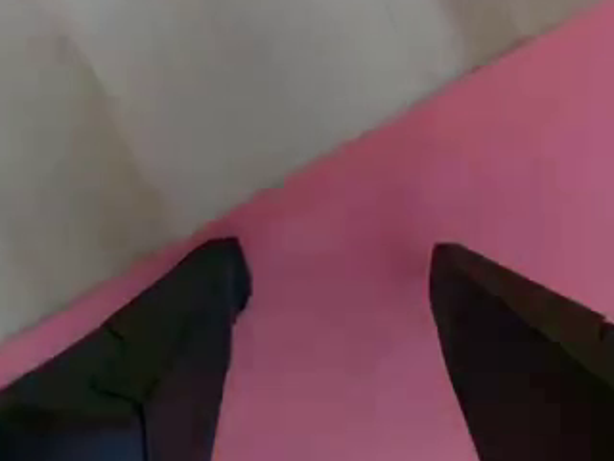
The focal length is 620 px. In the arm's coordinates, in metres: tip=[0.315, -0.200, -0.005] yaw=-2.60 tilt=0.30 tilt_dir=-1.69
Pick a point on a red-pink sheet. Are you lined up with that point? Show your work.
Red-pink sheet: at (584, 164)
Going straight down, the gripper lands at: (338, 271)
Error right in the picture ≈ 0.048 m
Error up in the picture ≈ 0.019 m
Picture right, in the arm's axes = (cos(yaw), sin(yaw)) = (cos(-2.60), sin(-2.60)) = (-0.857, -0.516)
Picture up, in the arm's axes = (-sin(yaw), cos(yaw)) = (0.516, -0.857)
Move = error right × picture right + error up × picture up = 0.048 × (-0.857, -0.516) + 0.019 × (0.516, -0.857) = (-0.031, -0.041) m
New position = tip + move = (0.315, -0.200) + (-0.031, -0.041) = (0.284, -0.241) m
Distance to move = √((-0.031)² + (-0.041)²) = 0.051 m
Lined up (within 0.02 m)? 0.051 ≥ 0.02, so no
